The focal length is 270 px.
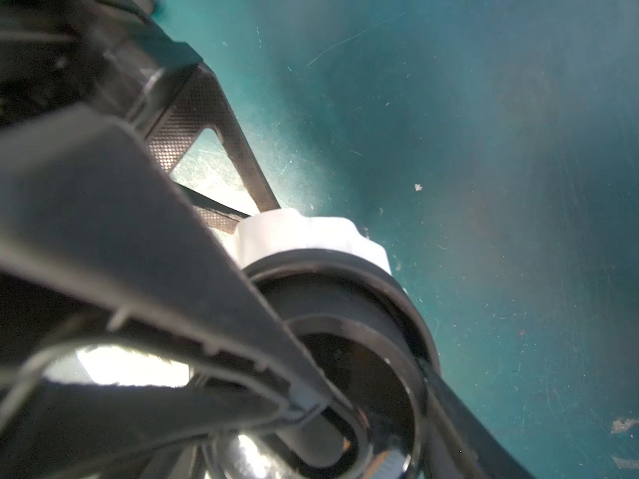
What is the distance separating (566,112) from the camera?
24.0cm

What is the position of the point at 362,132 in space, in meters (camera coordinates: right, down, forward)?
(0.038, -0.090, 0.243)

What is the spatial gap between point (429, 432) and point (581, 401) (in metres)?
0.31

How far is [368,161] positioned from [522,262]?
0.550ft

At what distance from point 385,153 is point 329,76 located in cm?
8.1

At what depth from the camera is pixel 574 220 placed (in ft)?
0.84

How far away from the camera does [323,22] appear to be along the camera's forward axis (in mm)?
228

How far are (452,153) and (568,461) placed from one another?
318 millimetres

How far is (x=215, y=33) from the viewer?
0.752 feet

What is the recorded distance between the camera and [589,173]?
248 mm

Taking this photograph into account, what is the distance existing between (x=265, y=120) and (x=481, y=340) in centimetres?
28.6

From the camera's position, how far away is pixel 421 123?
242mm

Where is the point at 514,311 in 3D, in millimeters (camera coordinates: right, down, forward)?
(185, 64, 270)

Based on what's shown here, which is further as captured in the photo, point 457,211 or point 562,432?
point 562,432

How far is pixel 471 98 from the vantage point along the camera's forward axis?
0.24m

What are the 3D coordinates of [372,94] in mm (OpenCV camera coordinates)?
(46, -120, 238)

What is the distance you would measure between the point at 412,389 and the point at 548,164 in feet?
0.85

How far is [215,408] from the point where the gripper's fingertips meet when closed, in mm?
45

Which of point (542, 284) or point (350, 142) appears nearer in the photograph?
point (350, 142)

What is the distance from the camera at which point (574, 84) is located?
23.6 cm

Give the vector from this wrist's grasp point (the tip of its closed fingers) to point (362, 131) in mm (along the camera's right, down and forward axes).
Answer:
(43, -139, 147)

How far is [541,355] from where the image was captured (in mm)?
277

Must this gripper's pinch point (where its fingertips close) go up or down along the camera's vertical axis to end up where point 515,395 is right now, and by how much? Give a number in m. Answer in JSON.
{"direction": "down", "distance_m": 0.097}

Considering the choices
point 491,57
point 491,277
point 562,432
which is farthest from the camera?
point 562,432

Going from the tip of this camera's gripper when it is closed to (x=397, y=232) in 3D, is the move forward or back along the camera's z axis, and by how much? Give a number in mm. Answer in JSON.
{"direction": "forward", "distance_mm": 162}

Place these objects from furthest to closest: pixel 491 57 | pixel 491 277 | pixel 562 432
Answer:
pixel 562 432 → pixel 491 277 → pixel 491 57
